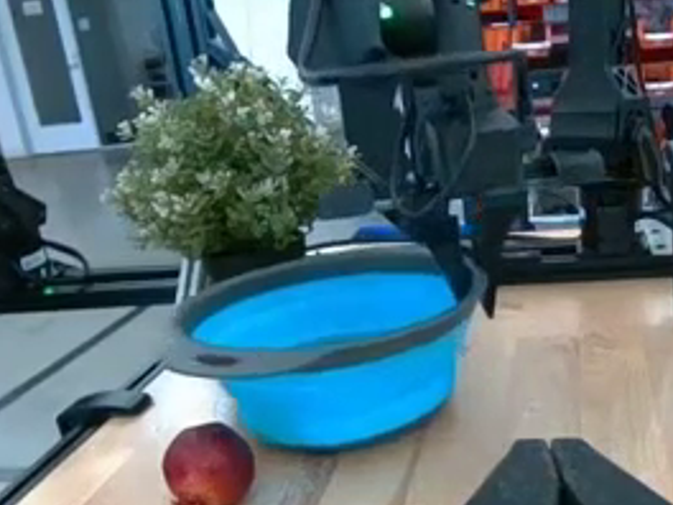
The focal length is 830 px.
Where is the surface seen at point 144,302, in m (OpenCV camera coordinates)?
(-0.186, 0.052, 0.856)

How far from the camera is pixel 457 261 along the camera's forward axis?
1.732 ft

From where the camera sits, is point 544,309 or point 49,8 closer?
point 544,309

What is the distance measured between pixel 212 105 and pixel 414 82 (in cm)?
20.3

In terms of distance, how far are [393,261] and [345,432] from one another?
0.169 meters

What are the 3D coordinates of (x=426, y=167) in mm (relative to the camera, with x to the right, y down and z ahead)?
(56, -51, 499)

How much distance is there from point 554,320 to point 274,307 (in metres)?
0.224

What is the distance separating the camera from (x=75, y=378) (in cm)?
309.8

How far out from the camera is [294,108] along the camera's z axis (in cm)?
65.9

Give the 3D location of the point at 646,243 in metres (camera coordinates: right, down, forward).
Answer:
(0.282, -0.009, 0.720)

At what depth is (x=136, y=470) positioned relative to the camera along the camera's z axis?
51.1cm

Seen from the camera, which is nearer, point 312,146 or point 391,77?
point 391,77

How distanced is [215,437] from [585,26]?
452 millimetres

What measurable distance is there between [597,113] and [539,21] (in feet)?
6.043

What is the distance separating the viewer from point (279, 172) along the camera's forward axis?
0.632 m

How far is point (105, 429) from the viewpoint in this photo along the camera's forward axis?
578 millimetres

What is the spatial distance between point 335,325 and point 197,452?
0.607 ft

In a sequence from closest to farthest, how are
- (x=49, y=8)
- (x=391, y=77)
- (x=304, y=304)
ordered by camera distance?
(x=391, y=77), (x=304, y=304), (x=49, y=8)

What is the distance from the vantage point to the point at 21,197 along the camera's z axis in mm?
881

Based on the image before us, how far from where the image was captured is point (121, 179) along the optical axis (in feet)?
2.174

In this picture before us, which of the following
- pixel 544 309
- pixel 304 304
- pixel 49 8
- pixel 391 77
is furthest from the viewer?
pixel 49 8

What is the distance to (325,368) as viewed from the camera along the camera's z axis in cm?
42.9

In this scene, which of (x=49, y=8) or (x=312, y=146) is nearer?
(x=312, y=146)
